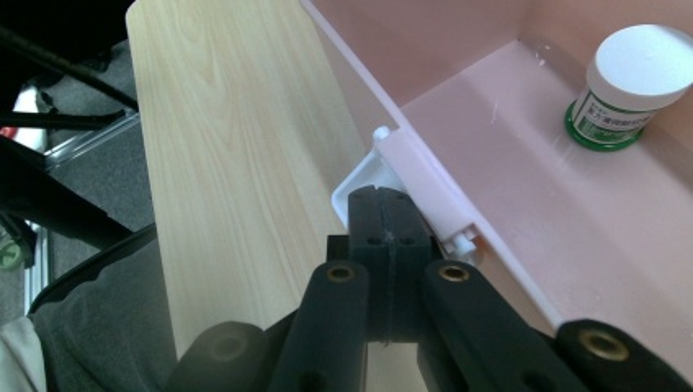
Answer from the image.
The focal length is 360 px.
Quick one: depth of the floor @ (x=92, y=178)? Answer: It's 47.8 inches away.
i need the depth for the white latch @ (x=420, y=185) Answer: Roughly 3.7 inches from the viewpoint.
Give the depth of the surface at (x=249, y=87) relative to the camera. Answer: 11.5 inches.
Is the surface at (x=496, y=126) more remote from the camera than the surface at (x=281, y=118)? (yes/no) Answer: no
Say which is nearer to the lens: the surface at (x=621, y=298) or the surface at (x=456, y=57). Answer: The surface at (x=621, y=298) sits closer.
